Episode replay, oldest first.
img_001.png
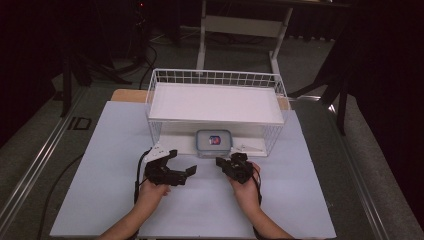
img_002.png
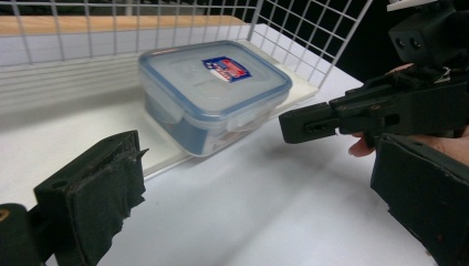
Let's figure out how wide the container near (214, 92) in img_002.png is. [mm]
About 131 mm, judging by the image.
